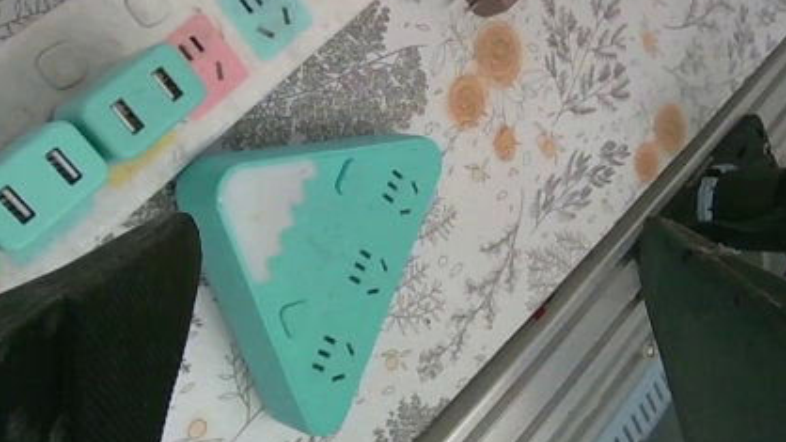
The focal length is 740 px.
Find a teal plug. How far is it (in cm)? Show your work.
Pixel: (147, 93)
Endpoints: (89, 138), (188, 67)
Apparent span = √((188 − 89)² + (138 − 67)²) = 122 px
True span ≈ 4.1 cm
Distance = focal length × true span ÷ apparent span = 740 × 4.1 ÷ 122 = 24.9 cm
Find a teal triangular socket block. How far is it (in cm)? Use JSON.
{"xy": [311, 228], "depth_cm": 31.9}
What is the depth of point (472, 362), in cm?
42.4
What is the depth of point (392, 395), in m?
0.39
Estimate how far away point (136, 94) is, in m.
0.24
